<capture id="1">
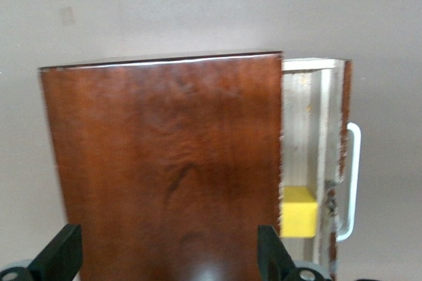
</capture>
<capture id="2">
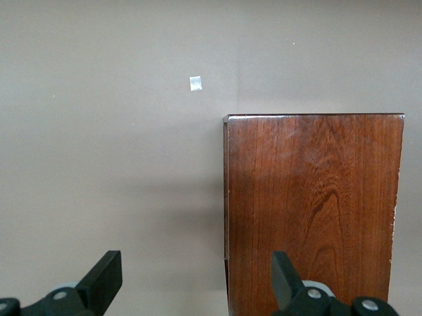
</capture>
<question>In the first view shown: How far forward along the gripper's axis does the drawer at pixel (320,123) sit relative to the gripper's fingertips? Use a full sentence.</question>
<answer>Only counting the approach direction, the drawer at pixel (320,123) is forward of the fingertip plane by 20.0 centimetres.</answer>
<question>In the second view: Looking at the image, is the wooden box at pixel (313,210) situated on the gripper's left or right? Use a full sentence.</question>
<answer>Compared with the jaws, the wooden box at pixel (313,210) is off to the right.</answer>
